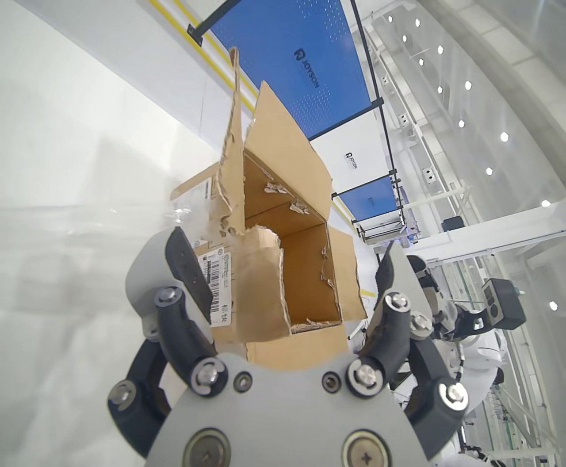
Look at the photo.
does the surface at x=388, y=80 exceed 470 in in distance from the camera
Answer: No
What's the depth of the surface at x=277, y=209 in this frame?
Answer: About 0.423 m from the camera.
